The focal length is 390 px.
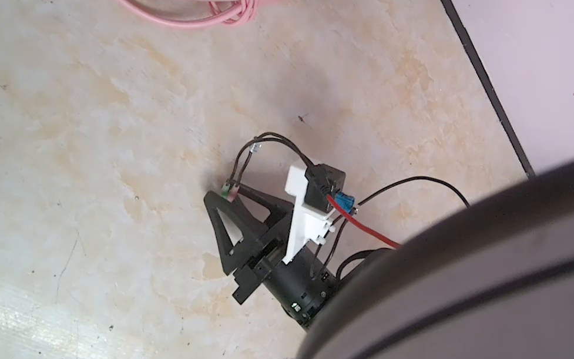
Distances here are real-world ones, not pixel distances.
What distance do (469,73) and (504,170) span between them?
229 millimetres

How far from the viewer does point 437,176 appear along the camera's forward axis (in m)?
0.655

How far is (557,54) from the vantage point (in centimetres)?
60.6

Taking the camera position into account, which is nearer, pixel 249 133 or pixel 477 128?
pixel 249 133

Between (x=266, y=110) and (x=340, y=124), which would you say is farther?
(x=340, y=124)

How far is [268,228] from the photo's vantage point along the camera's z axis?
0.391 m

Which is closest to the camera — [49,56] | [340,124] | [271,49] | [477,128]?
[49,56]

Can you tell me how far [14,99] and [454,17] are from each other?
0.610 m

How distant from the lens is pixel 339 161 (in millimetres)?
532

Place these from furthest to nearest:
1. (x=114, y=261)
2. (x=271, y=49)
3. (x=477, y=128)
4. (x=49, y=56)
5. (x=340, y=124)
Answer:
1. (x=477, y=128)
2. (x=340, y=124)
3. (x=271, y=49)
4. (x=114, y=261)
5. (x=49, y=56)

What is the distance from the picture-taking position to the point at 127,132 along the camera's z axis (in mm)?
383

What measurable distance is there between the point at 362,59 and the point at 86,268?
39.7 centimetres

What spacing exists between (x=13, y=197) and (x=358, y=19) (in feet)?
1.377

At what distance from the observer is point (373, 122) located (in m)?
0.555

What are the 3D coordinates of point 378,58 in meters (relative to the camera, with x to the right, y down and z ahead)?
(0.129, -0.158, 0.537)

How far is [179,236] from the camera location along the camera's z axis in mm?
431

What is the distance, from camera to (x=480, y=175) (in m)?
0.722

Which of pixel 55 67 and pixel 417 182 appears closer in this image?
pixel 55 67

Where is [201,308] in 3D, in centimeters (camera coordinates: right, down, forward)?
(-9.6, 13.7, 46.2)

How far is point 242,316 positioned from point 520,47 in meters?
0.589

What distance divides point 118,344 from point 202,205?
0.509ft

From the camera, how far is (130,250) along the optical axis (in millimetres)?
406

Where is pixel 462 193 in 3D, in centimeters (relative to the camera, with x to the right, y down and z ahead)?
(31.6, 2.2, 69.9)
